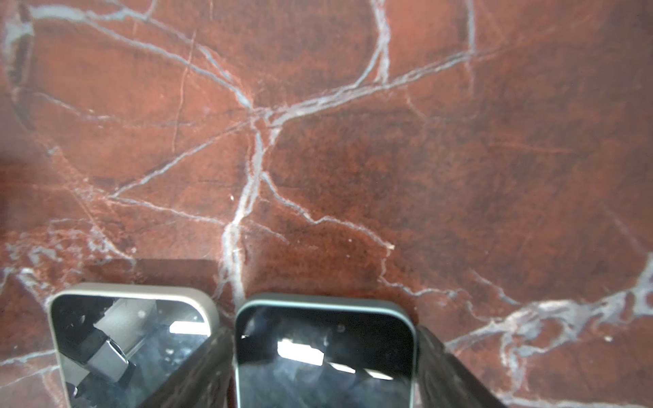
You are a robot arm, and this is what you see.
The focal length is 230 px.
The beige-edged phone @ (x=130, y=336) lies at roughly 10cm from the camera.
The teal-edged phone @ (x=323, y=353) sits 9cm from the camera.
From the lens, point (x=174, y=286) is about 10cm away.
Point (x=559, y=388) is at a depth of 10cm.
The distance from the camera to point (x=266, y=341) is 9cm.
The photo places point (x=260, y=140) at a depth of 9cm.
